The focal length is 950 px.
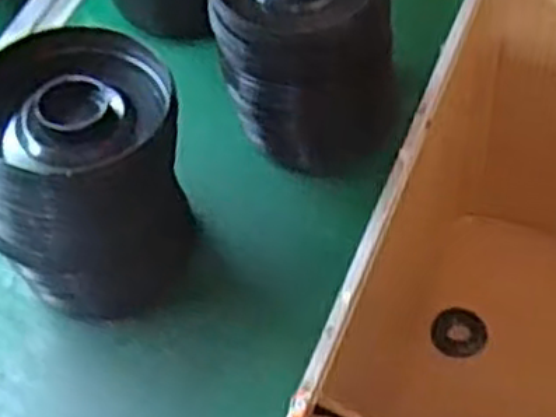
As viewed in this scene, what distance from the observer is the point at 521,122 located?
102.0cm

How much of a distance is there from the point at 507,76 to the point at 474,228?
251 millimetres

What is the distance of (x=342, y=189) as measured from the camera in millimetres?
736

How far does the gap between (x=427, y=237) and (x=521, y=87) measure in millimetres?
252

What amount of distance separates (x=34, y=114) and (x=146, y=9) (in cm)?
28.8

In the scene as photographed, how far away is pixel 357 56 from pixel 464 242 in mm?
530

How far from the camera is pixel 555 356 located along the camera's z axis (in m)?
1.036

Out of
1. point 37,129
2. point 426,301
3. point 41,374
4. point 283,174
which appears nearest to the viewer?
point 37,129

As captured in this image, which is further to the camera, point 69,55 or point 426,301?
point 426,301

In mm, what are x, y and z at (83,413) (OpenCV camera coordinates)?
(-128, 135, 628)

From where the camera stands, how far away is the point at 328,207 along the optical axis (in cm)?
73.4

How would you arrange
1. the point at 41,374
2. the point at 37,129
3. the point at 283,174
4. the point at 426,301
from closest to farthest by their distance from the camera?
the point at 37,129 < the point at 41,374 < the point at 283,174 < the point at 426,301

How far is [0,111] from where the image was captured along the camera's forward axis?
59.0 cm

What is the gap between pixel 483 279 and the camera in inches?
44.05

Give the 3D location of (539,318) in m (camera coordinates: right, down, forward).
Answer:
(0.300, 0.126, 1.077)

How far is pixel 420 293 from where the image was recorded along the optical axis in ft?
3.604

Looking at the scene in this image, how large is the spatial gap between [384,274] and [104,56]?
590 millimetres

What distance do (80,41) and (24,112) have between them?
2.27 inches

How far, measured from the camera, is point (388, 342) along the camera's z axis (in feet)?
3.383

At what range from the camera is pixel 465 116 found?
1.038 metres

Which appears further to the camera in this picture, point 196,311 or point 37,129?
point 196,311

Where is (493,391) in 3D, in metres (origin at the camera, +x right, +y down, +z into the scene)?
(0.228, 0.193, 0.993)
